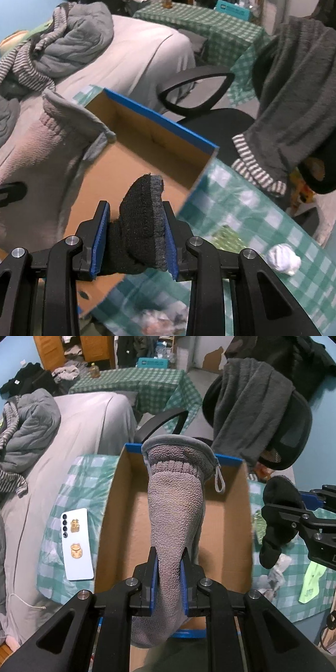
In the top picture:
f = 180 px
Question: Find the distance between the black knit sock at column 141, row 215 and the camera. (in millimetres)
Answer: about 98 millimetres

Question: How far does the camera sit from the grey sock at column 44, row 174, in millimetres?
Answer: about 138 millimetres

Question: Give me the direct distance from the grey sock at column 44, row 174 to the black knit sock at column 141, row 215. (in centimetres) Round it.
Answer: about 11 centimetres

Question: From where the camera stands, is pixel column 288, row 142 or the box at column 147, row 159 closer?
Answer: the box at column 147, row 159

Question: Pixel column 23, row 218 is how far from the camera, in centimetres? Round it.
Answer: about 14 centimetres

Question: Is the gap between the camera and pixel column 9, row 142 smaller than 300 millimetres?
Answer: no

